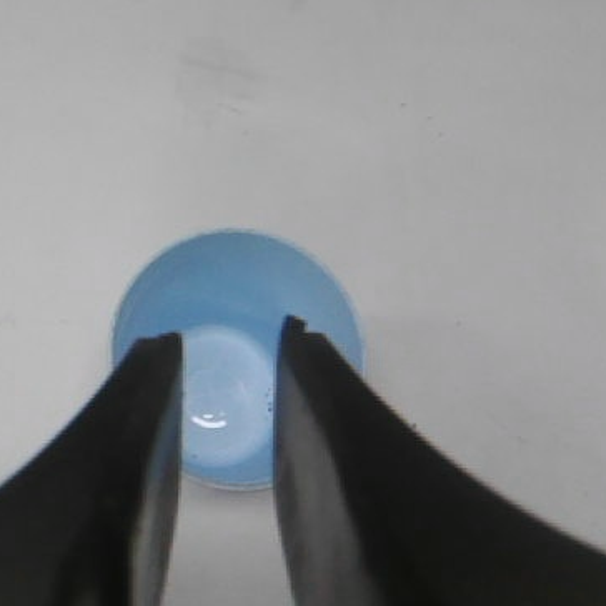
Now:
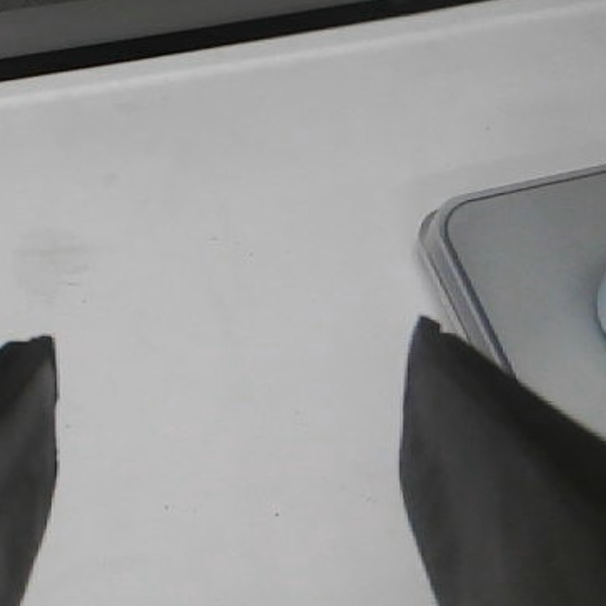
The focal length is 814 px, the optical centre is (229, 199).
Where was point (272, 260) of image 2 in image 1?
[464, 149]
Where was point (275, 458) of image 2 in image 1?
[427, 369]
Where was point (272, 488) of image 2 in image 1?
[417, 400]
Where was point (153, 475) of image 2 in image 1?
hidden
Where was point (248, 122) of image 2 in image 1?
out of view
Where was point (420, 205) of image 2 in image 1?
out of view
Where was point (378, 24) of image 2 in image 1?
out of view
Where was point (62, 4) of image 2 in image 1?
out of view
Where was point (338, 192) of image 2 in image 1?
[555, 93]
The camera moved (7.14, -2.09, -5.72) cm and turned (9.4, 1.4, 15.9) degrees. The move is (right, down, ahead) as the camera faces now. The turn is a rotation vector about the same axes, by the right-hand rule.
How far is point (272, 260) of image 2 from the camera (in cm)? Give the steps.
Same point in image 1: (464, 149)
Lens distortion: small
With the camera's turn undone = (464, 149) rotated by (-9.4, -1.4, -15.9) degrees = (438, 222)
Disparity in x = 438 − 272 = 166 px
Pixels from centre = 438 − 229 = 209 px
Depth = (focal length × move right − pixels from centre × move ahead) ÷ disparity = (814 × 7.14 − 209 × (-5.72)) ÷ 166 = (5811.96 − (-1195.48)) ÷ 166 = 7007.44 ÷ 166 = 42.2 cm
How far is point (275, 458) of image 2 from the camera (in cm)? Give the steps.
Same point in image 1: (427, 369)
Lens distortion: small
With the camera's turn undone = (427, 369) rotated by (-9.4, -1.4, -15.9) degrees = (474, 449)
Disparity in x = 474 − 275 = 199 px
Pixels from centre = 474 − 229 = 245 px
Depth = (focal length × move right − pixels from centre × move ahead) ÷ disparity = (814 × 7.14 − 245 × (-5.72)) ÷ 199 = (5811.96 − (-1401.4)) ÷ 199 = 7213.36 ÷ 199 = 36.2 cm
